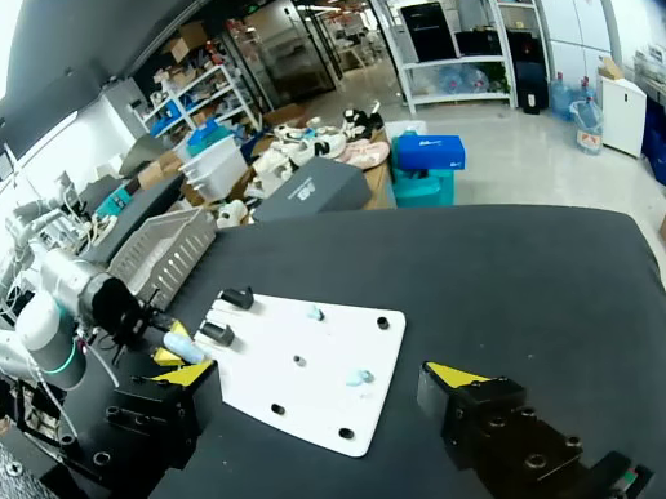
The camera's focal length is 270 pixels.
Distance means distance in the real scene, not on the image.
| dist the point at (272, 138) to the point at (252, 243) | 249.6cm |
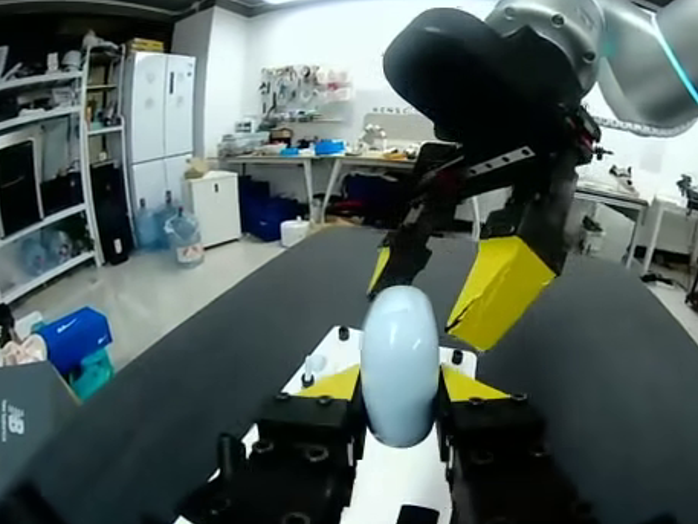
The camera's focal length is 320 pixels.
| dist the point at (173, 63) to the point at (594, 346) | 375.0cm |
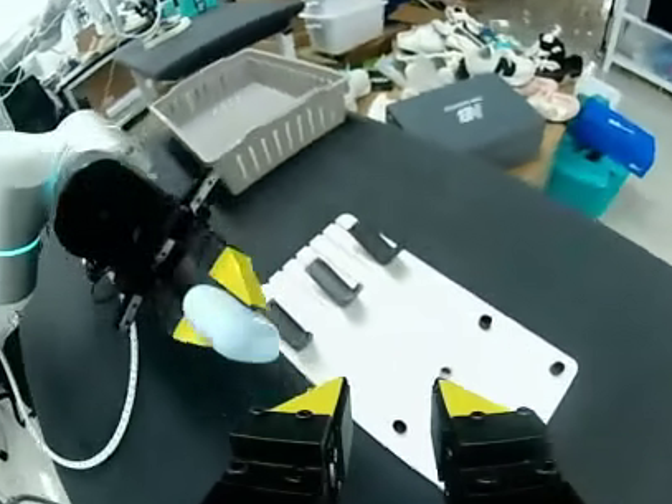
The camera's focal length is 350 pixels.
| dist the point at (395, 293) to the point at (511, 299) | 11.5cm |
